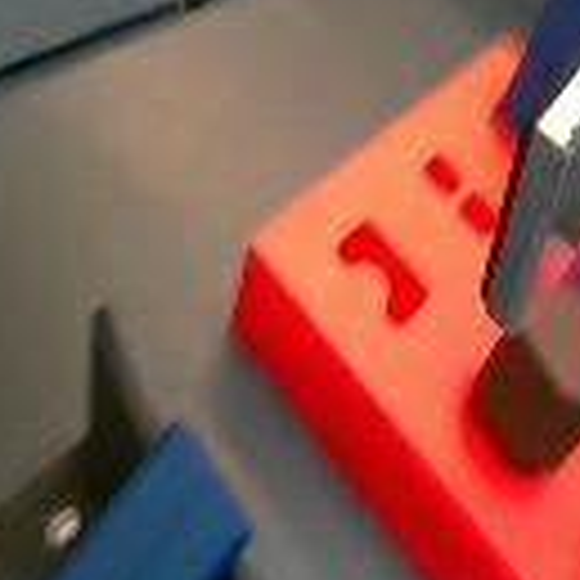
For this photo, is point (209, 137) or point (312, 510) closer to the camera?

point (312, 510)

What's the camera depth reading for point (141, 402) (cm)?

~25.4 cm

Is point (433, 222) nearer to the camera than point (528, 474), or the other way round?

point (528, 474)

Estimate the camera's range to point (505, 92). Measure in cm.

~39.3 cm

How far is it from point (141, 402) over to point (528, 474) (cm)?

~16.1 cm

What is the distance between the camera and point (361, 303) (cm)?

~31.5 cm

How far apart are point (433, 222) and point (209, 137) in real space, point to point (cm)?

~13.9 cm

